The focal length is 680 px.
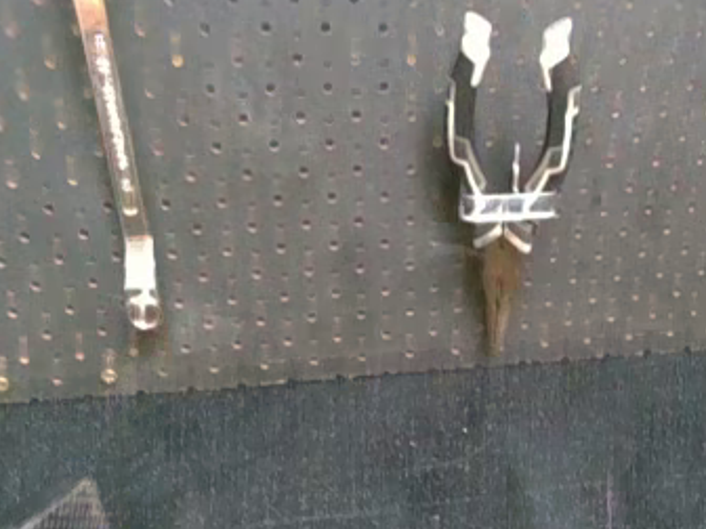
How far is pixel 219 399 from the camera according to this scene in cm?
36.2

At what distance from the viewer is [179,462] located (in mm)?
325

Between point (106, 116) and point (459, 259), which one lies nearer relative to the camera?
point (106, 116)

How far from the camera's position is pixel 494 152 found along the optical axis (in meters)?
0.331

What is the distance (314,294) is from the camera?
1.161ft

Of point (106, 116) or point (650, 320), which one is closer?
point (106, 116)

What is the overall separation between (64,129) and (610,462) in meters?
0.294

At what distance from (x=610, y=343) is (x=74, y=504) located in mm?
342

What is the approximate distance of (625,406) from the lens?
0.349 metres

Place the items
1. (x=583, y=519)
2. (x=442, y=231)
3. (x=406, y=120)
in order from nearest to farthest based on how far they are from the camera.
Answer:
(x=583, y=519)
(x=406, y=120)
(x=442, y=231)

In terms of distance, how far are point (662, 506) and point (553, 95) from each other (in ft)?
0.616

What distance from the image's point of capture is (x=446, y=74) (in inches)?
12.37

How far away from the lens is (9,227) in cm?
32.8

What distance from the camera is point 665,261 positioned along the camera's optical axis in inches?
14.30

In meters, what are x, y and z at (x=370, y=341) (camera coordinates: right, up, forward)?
(0.011, -0.041, 0.368)

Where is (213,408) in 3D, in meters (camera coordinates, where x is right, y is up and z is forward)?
(-0.070, -0.074, 0.357)

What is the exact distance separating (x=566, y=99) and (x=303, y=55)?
0.117 metres

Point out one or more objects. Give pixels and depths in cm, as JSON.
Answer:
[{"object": "wrench", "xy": [108, 97], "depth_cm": 29.3}]
